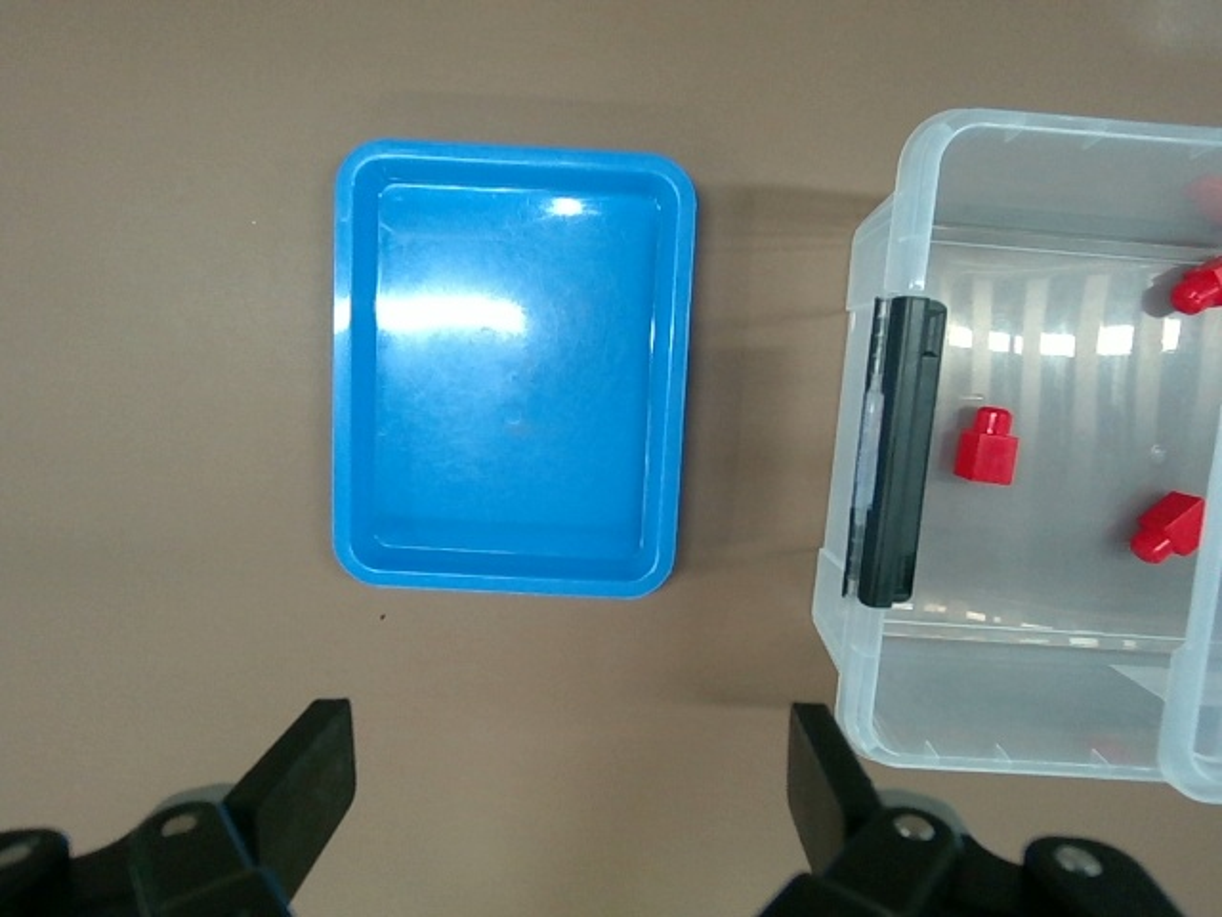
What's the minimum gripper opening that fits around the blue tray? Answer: 26.3 centimetres.
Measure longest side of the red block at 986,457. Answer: 5.8 centimetres.
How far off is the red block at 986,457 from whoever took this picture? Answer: 55.4 centimetres.
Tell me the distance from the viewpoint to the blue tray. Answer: 57.3 centimetres.
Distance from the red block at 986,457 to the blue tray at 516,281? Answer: 38.1 centimetres.
